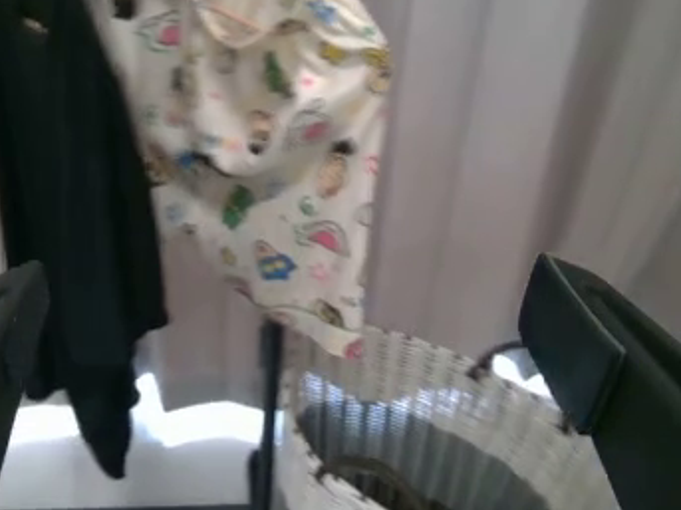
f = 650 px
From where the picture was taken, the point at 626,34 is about one hundred twenty-four centimetres away.
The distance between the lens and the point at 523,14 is one hundred eighteen centimetres.
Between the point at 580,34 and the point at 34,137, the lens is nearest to the point at 34,137.
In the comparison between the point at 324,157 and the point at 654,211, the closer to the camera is the point at 324,157.
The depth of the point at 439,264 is one hundred forty-nine centimetres.
